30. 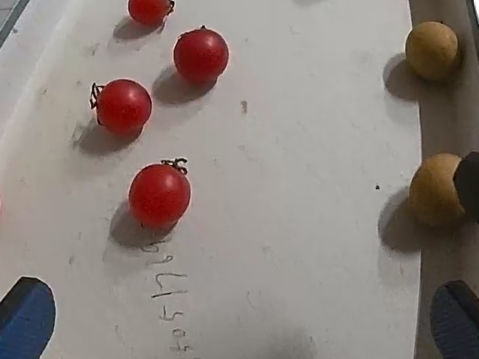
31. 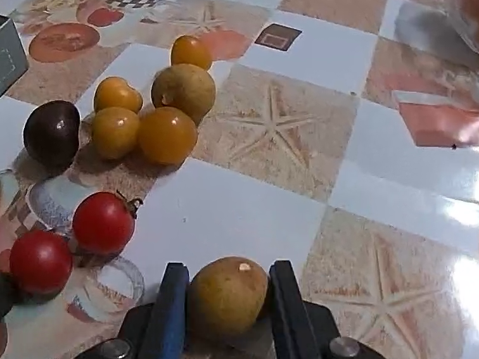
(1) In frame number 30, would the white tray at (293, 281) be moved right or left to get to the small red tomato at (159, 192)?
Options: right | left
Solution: left
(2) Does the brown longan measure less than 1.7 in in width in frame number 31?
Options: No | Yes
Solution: Yes
